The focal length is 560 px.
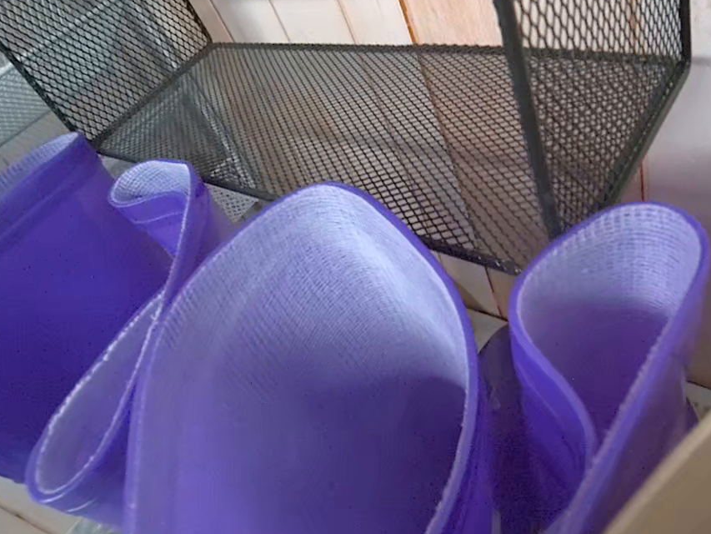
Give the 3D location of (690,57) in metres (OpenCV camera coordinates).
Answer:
(0.152, -0.089, 0.229)

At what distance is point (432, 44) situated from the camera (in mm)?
351

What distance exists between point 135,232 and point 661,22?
28.8cm

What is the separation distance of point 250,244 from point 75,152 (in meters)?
0.18

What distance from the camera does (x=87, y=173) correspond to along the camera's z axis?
32.9 centimetres

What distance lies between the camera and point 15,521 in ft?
1.80

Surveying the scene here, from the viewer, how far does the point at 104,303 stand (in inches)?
13.29

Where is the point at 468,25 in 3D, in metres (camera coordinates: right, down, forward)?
(0.069, -0.137, 0.330)

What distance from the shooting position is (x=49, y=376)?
0.33 m

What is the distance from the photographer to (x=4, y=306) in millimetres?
313

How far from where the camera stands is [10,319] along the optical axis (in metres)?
0.32

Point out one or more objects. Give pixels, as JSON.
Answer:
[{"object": "standing purple rain boot", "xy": [598, 297]}]

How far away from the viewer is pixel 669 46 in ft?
0.73
